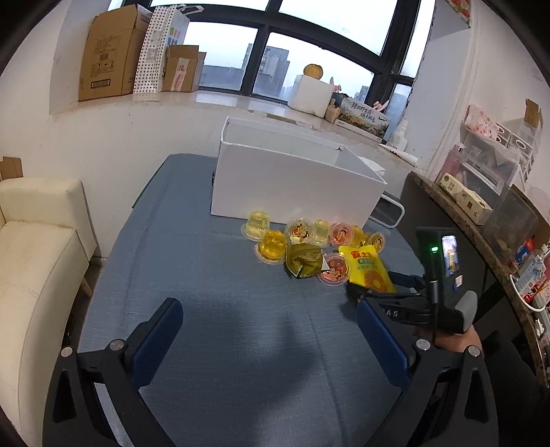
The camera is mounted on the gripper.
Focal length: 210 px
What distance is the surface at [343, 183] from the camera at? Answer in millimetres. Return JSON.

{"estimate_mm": 311}

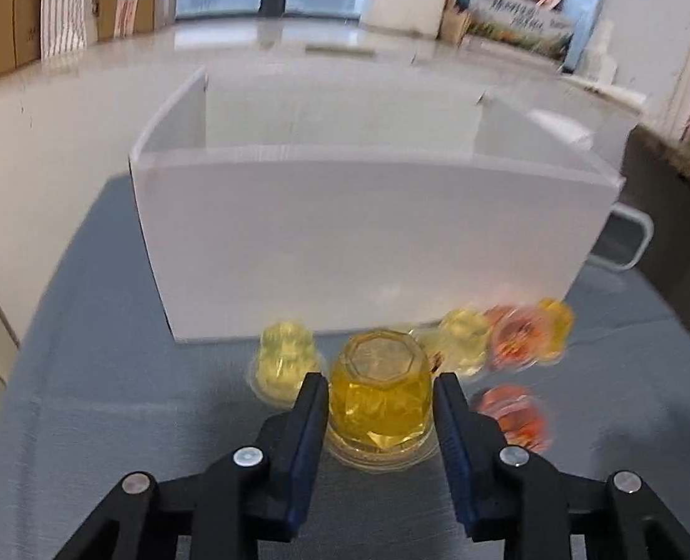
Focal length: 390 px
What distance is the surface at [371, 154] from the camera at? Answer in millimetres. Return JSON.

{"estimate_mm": 164}

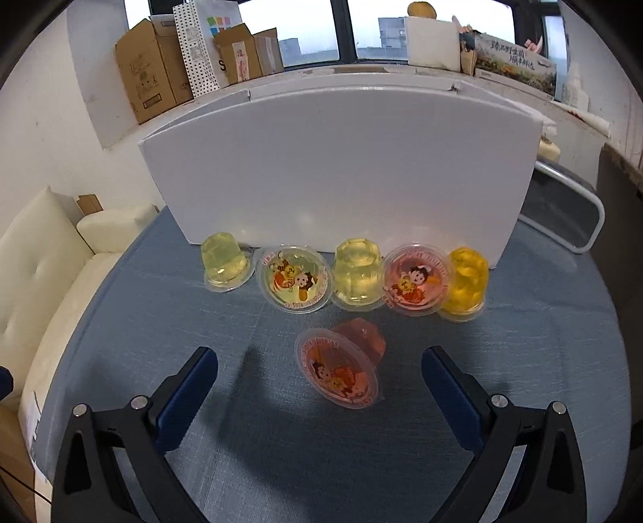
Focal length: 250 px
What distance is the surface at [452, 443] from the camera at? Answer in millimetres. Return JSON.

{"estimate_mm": 92}

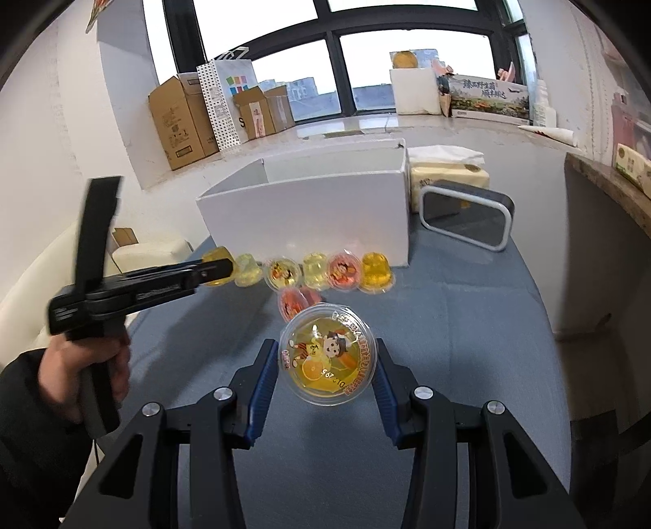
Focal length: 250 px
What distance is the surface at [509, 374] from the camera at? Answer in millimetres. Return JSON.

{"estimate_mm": 158}

